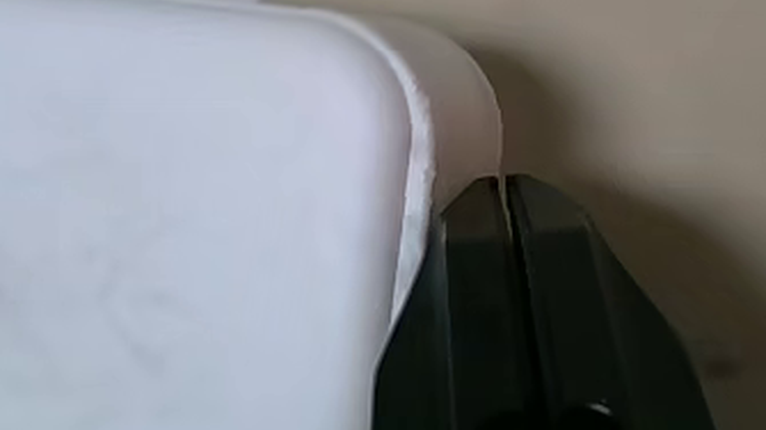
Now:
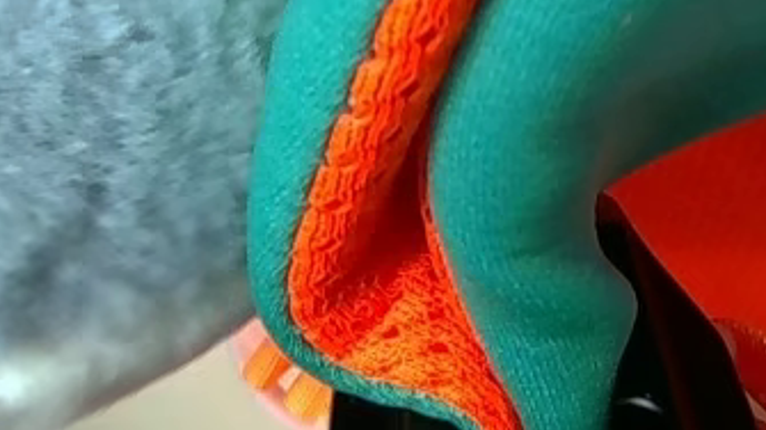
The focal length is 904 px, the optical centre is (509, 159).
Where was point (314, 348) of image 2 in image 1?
moved
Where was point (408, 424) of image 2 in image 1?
moved
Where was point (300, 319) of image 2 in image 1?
moved
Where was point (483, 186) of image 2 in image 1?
out of view
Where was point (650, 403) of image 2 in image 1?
on the gripper
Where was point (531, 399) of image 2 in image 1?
out of view
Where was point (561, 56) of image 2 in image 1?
out of view
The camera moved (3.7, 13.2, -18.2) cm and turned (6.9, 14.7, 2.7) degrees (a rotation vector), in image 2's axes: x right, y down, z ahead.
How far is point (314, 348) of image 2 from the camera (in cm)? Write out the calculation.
Same point in image 1: it moved, so can't triangulate
Depth ≈ 8.1 cm
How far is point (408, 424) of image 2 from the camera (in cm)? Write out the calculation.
Same point in image 1: it moved, so can't triangulate
Depth ≈ 8.3 cm
